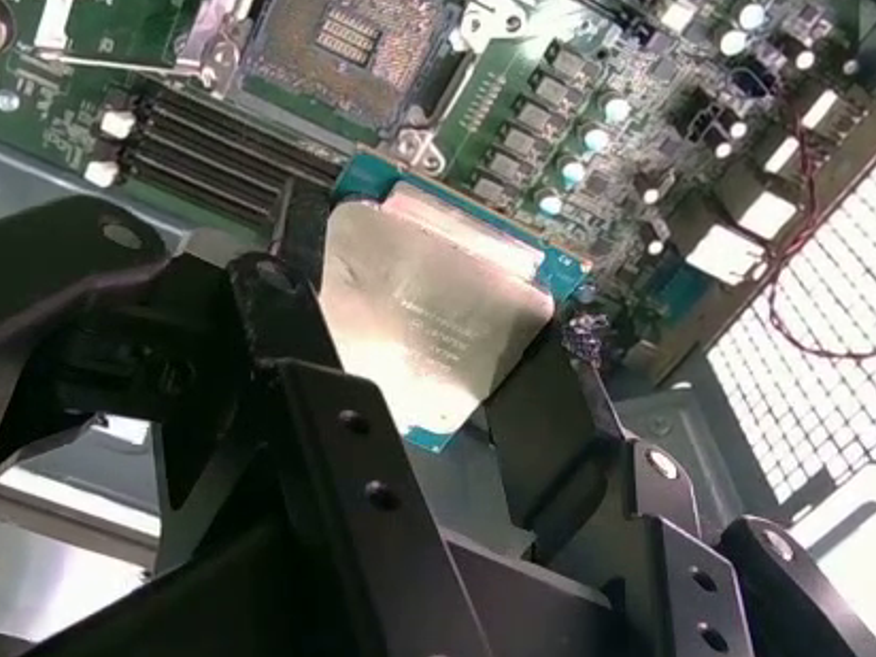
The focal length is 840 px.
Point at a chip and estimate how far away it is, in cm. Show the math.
Pixel: (377, 28)
Endpoints: (269, 0), (430, 66)
Size in the image = √((430 − 269)² + (66 − 0)²) = 174 px
Actual size ≈ 5.7 cm
Distance = focal length × actual size ÷ size in the image = 840 × 5.7 ÷ 174 = 27.5 cm
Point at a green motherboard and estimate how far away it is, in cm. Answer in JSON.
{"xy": [556, 22], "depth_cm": 27.6}
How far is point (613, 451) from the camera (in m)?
0.119
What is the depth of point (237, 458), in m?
0.093
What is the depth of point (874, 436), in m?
0.225
